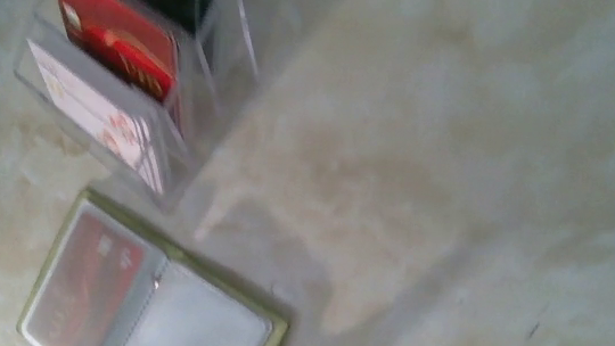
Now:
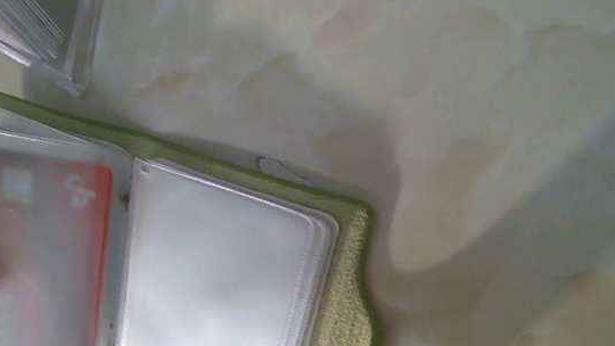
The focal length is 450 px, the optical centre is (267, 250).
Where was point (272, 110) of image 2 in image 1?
[287, 263]
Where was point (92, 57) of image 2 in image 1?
[180, 197]
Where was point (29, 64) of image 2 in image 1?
[136, 187]
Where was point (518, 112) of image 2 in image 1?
[398, 298]
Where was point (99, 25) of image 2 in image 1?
[192, 182]
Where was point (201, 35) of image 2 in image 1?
[256, 213]
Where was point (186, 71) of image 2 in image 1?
[241, 226]
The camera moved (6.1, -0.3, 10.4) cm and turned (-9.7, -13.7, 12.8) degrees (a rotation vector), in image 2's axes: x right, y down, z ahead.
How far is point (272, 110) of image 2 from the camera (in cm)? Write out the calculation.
Same point in image 1: (287, 263)
Lens distortion: small
With the camera's turn undone = (287, 263) rotated by (9.7, 13.7, -12.8) degrees = (392, 168)
Disparity in x = 392 − 272 = 120 px
Pixels from centre = 392 − 267 = 125 px
Depth = (focal length × move right − pixels from centre × move ahead) / disparity = (450 × 6.1 − 125 × 10.4) / 120 = (2745 − 1300) / 120 = 1445 / 120 = 12.0 cm
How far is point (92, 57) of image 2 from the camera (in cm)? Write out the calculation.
Same point in image 1: (180, 197)
Lens distortion: small
With the camera's turn undone = (180, 197) rotated by (9.7, 13.7, -12.8) degrees = (269, 129)
Disparity in x = 269 − 92 = 177 px
Pixels from centre = 269 − 267 = 2 px
Depth = (focal length × move right − pixels from centre × move ahead) / disparity = (450 × 6.1 − 2 × 10.4) / 177 = (2745 − 20.8) / 177 = 2724.2 / 177 = 15.4 cm
